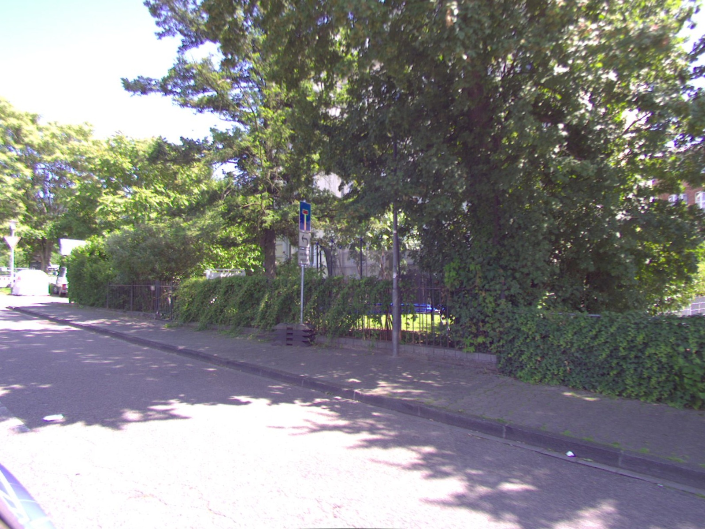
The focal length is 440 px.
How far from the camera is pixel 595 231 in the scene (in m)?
6.67

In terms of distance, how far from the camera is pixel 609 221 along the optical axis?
7.30 m

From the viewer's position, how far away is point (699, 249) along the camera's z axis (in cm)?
800

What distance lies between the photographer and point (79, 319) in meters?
14.5

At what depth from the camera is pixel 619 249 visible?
6832 mm

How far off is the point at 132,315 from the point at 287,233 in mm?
6156

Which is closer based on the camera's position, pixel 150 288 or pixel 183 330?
pixel 183 330

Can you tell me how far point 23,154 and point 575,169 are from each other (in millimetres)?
37907

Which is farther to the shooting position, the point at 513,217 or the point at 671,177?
the point at 671,177

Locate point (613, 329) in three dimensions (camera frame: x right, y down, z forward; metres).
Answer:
(3.31, 0.80, 5.57)

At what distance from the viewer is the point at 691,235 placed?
6704mm

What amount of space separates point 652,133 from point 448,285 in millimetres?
3551

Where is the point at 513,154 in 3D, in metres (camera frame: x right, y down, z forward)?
(2.41, -1.60, 6.55)

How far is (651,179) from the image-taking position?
6.95 m

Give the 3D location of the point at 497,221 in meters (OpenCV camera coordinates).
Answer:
(2.31, -0.67, 6.99)

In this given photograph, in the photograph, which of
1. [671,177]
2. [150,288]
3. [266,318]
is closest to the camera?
[671,177]

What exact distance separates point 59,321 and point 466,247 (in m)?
13.3

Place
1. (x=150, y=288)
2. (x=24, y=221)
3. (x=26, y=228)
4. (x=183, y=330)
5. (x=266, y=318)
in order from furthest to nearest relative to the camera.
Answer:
(x=24, y=221) > (x=26, y=228) > (x=150, y=288) > (x=183, y=330) > (x=266, y=318)

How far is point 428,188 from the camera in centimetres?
634

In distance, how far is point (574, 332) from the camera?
5.85 meters

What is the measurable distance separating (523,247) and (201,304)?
8874 mm

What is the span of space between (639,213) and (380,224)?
25.1ft

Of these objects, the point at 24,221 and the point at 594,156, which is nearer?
the point at 594,156
